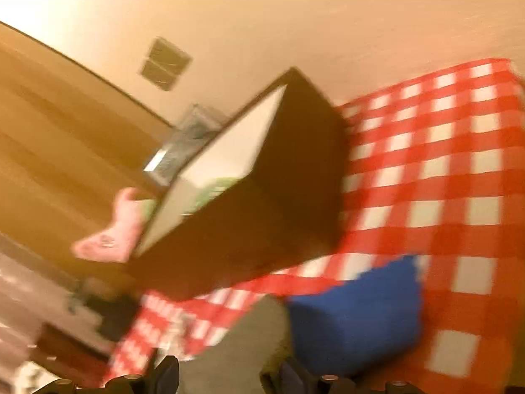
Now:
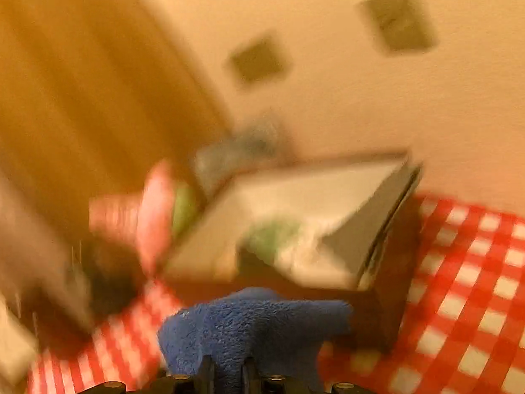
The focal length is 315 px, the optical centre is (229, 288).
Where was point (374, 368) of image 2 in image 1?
[326, 267]
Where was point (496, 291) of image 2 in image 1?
[432, 139]
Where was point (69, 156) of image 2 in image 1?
[42, 210]
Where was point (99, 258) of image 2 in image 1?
[93, 285]
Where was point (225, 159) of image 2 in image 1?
[173, 159]
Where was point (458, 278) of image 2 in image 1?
[391, 149]
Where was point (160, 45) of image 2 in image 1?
[86, 89]
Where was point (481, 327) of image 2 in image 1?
[426, 177]
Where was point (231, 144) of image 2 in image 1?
[173, 144]
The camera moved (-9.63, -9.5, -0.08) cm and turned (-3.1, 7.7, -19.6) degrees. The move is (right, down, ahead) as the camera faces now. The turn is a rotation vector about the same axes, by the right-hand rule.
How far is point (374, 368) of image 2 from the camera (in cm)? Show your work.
Match in image 1: (326, 267)
Lens distortion: too large to triangulate
Estimated depth ~ 30.4 cm
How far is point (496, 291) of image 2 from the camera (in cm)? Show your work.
Match in image 1: (432, 139)
Lens distortion: too large to triangulate
Estimated depth ~ 26.5 cm
